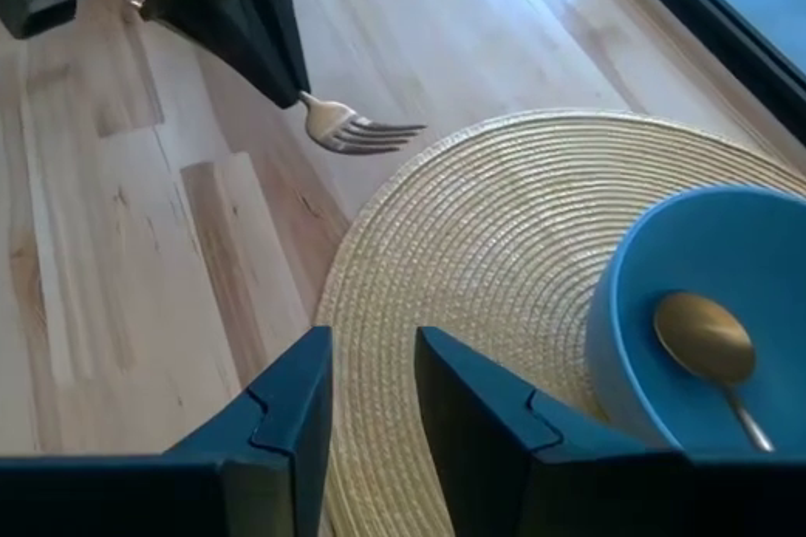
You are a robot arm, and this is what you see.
[request] Tell me whether the round woven placemat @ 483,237 is left or right of the end effector.
[reply] Right.
[request] How far forward along the gripper's axis does the gold spoon sit relative to the gripper's fingertips in mm? A rough figure will do. Write numbers in words.
[reply] One hundred twenty-five millimetres.
[request] In a straight line, how far is the gold fork @ 342,132 from the fingertips in mm? A rough figure will do. Write numbers in words.
[reply] One hundred forty-four millimetres.
[request] how far the blue bowl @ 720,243 from gripper fingers
Use mm. A rough figure will do. Write numbers in words.
[reply] Two hundred forty millimetres.
[request] I need to line up with the gold spoon. How far sideways in mm? A rough figure will do. Write numbers in words.
[reply] Right one hundred seventy-five millimetres.
[request] Let me know the depth of the round woven placemat. Use mm. A rough figure will do. Write numbers in words.
[reply] Three hundred millimetres.
